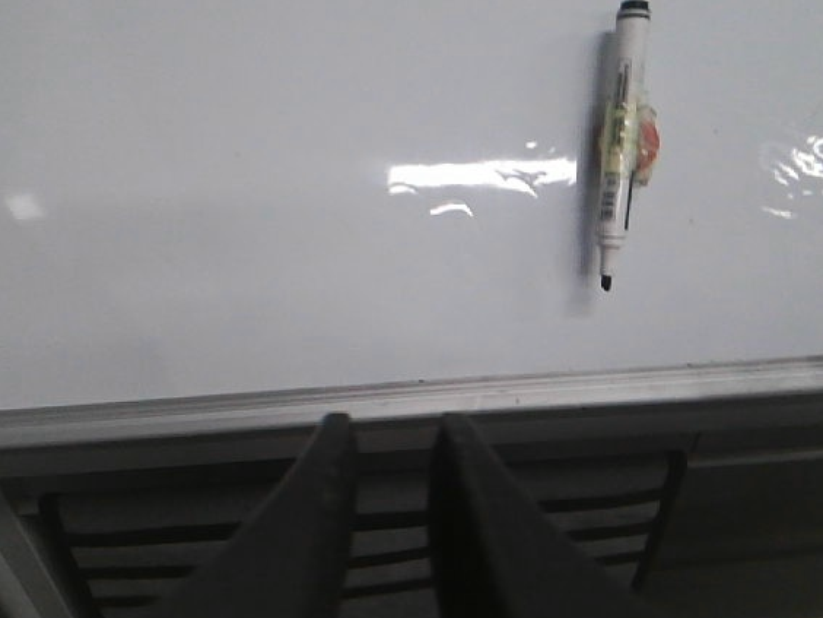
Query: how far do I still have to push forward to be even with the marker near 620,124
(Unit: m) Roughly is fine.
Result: 0.23 metres
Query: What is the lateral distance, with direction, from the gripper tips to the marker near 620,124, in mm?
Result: Right 106 millimetres
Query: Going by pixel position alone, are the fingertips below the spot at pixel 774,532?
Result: No
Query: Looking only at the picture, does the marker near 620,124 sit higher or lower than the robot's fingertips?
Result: Higher
